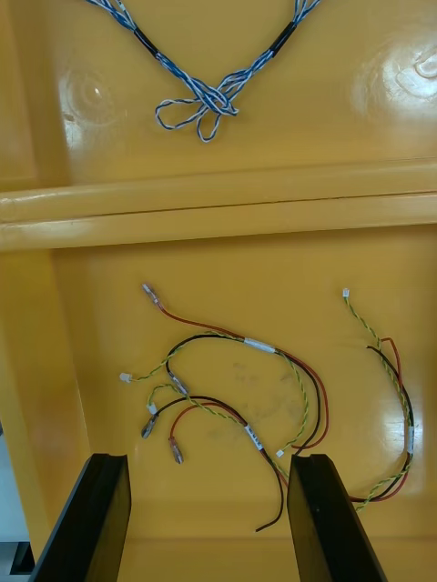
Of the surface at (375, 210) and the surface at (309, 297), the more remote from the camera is the surface at (309, 297).
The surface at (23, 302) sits 9 inches from the camera.
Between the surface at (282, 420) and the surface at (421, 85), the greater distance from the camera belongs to the surface at (282, 420).
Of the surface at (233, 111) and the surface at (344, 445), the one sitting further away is the surface at (344, 445).
